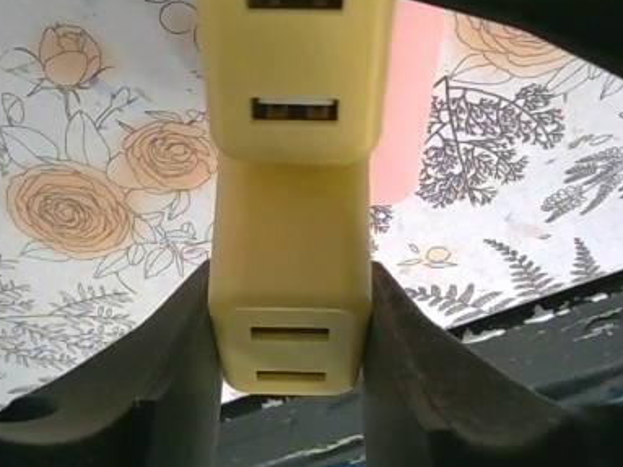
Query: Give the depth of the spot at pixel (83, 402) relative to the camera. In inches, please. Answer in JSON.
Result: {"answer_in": 2.9}
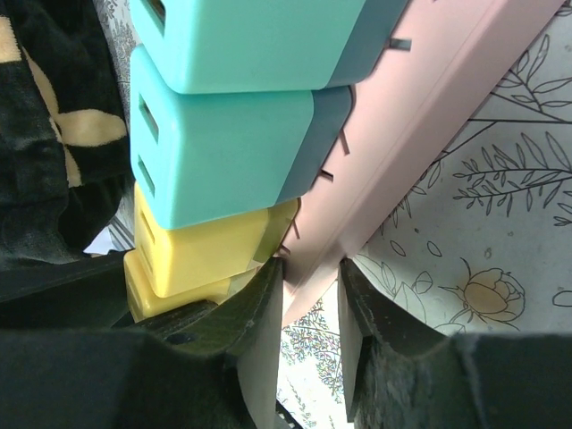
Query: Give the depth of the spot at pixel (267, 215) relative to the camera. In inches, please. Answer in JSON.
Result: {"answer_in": 4.7}
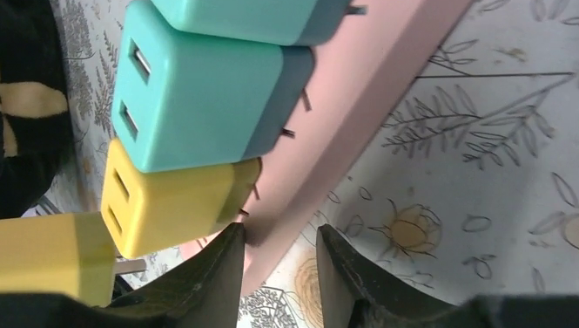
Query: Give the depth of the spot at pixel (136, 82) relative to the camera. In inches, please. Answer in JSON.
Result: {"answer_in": 3.6}
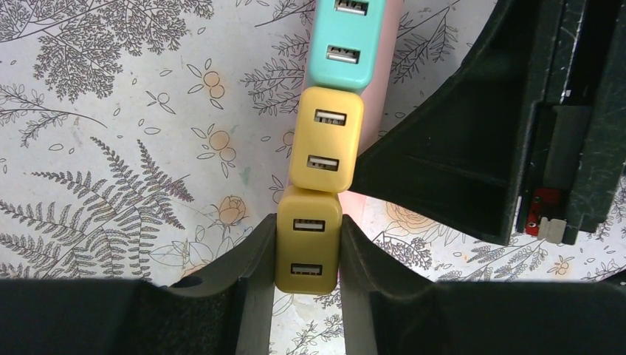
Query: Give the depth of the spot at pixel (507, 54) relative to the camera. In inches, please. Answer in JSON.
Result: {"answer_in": 3.9}
